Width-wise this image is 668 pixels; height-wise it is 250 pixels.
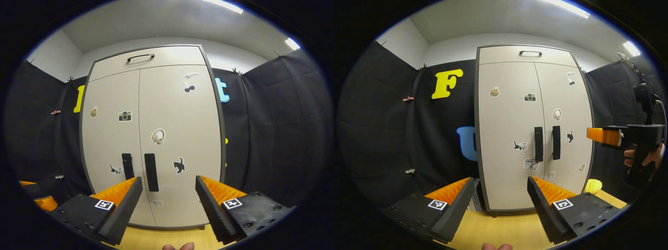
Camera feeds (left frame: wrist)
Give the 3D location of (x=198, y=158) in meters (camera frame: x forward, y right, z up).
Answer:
(0.292, 0.094, -0.113)

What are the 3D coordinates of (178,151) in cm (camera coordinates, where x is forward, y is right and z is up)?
(30.0, 3.2, -8.8)

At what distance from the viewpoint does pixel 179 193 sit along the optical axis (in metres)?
0.281

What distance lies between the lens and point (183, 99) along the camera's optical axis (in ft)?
1.030

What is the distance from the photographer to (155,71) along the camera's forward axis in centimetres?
33.1

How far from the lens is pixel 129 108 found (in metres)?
0.326

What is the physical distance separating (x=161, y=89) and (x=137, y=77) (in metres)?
0.115

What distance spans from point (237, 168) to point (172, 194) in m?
0.708

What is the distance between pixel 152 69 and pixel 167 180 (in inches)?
17.29

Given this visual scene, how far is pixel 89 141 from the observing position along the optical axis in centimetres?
33.3

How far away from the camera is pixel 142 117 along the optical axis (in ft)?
1.050

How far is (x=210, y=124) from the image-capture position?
0.298m

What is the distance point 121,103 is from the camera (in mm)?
330

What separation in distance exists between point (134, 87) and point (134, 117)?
0.121m

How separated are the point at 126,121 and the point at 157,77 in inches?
7.72

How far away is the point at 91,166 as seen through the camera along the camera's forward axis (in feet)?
1.055

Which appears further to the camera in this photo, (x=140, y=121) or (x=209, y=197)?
(x=140, y=121)

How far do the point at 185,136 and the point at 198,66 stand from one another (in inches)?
11.63

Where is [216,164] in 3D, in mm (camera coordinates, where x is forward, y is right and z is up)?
(282, 156, -138)

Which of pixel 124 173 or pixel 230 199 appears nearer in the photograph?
pixel 230 199

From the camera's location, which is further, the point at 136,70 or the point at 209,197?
the point at 136,70
